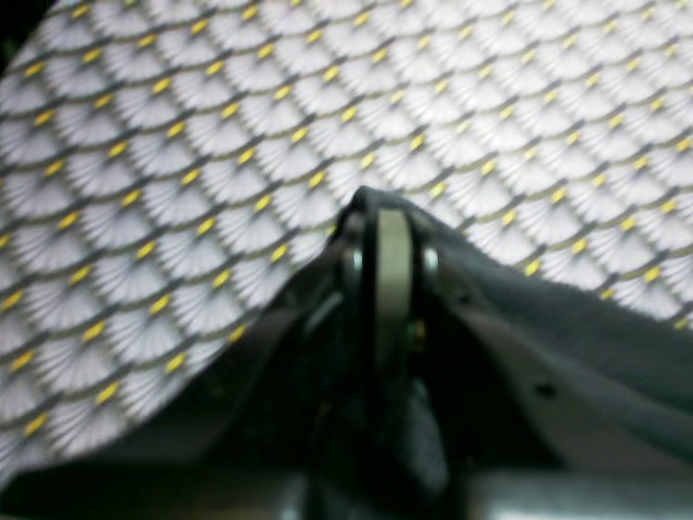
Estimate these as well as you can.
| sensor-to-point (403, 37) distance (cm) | 22 |
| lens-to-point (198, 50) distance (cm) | 22 |
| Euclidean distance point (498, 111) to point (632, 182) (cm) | 8 |
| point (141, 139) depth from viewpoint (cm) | 20 |
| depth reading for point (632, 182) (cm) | 19 |
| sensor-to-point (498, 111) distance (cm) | 21 |
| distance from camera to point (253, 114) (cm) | 21 |
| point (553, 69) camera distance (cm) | 21 |
